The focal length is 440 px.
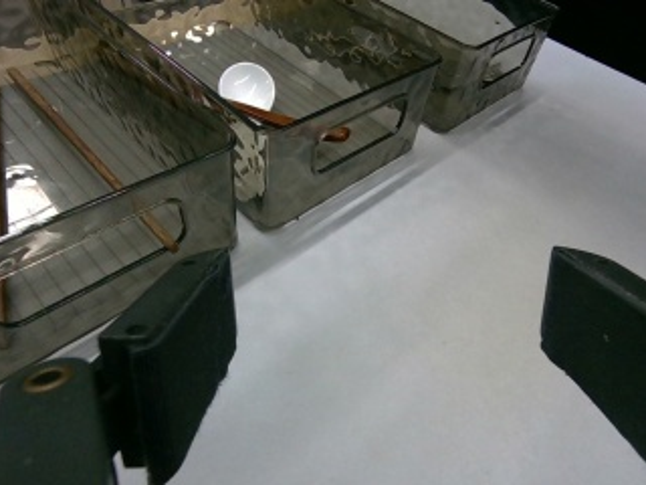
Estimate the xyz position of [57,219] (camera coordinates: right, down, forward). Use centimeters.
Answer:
(-9.8, -0.9, 16.9)

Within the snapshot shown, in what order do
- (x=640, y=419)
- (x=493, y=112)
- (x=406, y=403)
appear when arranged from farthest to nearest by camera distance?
(x=493, y=112), (x=406, y=403), (x=640, y=419)

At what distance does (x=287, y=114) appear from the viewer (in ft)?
1.17

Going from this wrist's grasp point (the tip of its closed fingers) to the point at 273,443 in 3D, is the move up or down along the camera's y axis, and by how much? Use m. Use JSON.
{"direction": "down", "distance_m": 0.082}

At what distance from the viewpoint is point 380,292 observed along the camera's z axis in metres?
0.26

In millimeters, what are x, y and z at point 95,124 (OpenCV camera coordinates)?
(-162, -85, 325)

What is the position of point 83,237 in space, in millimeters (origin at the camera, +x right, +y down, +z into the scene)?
(-95, -2, 182)

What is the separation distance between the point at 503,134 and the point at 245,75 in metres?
0.23

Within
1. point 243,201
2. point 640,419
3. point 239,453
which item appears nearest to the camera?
point 640,419

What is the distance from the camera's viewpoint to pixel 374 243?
278mm

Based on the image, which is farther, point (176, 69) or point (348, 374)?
point (176, 69)

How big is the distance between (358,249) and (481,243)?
3.36 inches

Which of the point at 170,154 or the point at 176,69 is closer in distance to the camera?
the point at 176,69

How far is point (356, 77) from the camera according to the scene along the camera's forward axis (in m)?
0.36

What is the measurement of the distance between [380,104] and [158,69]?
0.436ft

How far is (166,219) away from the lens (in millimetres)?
232

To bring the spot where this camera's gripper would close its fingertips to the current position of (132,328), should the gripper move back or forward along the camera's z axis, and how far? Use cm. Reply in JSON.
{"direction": "back", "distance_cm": 4.3}

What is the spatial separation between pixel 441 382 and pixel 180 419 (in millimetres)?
176

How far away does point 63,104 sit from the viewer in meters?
0.34

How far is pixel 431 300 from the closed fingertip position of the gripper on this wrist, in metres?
0.15

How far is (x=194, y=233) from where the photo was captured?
227 mm

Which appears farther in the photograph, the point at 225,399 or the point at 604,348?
the point at 225,399

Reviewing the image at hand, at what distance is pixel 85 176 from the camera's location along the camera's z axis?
0.29m

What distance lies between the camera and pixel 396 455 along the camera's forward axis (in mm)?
197

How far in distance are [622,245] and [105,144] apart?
0.37 meters

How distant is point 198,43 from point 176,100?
0.19 metres

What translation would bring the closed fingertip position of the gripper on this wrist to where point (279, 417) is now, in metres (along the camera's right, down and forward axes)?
(-0.038, 0.073, 0.091)
